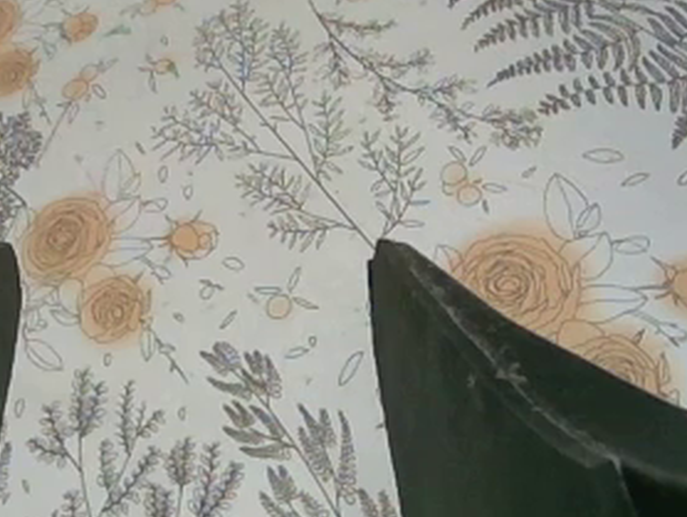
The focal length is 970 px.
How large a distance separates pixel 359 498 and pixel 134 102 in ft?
0.631

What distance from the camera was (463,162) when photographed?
35.1cm

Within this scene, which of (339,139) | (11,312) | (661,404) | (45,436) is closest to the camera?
(661,404)

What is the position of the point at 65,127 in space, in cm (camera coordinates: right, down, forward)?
(-12.0, -5.6, 40.7)

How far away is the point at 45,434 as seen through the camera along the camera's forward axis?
33.8 cm

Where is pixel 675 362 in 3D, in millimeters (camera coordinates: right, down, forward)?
(95, 29, 302)

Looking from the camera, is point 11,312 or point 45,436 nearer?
point 11,312

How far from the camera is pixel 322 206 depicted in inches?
14.01

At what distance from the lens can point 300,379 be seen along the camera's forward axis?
0.326m

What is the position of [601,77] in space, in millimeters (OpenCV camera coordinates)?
(90, -64, 354)

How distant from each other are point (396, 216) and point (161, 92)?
12.2cm

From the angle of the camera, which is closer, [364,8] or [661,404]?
[661,404]

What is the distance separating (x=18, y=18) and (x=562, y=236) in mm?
279

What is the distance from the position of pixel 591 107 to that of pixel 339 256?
0.333ft

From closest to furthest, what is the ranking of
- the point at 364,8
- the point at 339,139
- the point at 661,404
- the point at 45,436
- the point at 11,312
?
the point at 661,404
the point at 11,312
the point at 45,436
the point at 339,139
the point at 364,8

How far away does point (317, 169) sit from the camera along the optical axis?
364 millimetres

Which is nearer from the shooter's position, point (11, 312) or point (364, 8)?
point (11, 312)

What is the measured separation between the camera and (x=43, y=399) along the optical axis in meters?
0.345

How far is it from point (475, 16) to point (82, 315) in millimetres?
190

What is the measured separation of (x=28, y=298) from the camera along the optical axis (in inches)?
14.49

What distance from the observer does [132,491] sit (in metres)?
0.321

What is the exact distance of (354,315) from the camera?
0.333 metres

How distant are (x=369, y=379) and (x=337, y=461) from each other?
28 mm
